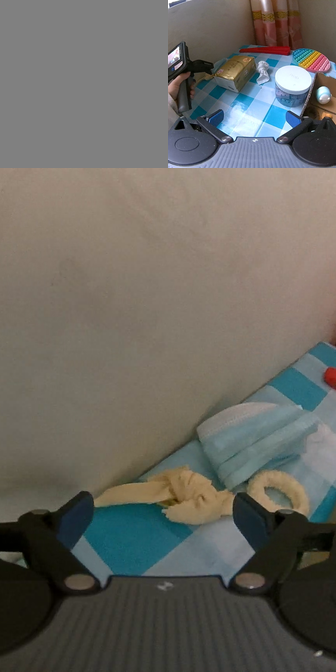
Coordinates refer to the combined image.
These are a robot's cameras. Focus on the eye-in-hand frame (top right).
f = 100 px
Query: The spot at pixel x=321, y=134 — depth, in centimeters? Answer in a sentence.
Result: The camera sees the spot at pixel x=321, y=134 at a depth of 4.8 cm.
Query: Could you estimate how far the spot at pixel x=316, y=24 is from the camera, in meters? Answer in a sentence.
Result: From the lens, the spot at pixel x=316, y=24 is about 0.722 m away.
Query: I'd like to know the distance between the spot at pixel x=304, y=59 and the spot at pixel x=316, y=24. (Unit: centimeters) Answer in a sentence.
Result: The direct distance between the spot at pixel x=304, y=59 and the spot at pixel x=316, y=24 works out to 79.1 cm.
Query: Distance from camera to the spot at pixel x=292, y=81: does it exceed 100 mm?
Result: Yes
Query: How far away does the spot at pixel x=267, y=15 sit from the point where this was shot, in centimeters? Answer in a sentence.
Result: In this image, the depth of the spot at pixel x=267, y=15 is roughly 44.7 cm.
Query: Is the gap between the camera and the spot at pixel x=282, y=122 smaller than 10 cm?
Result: No
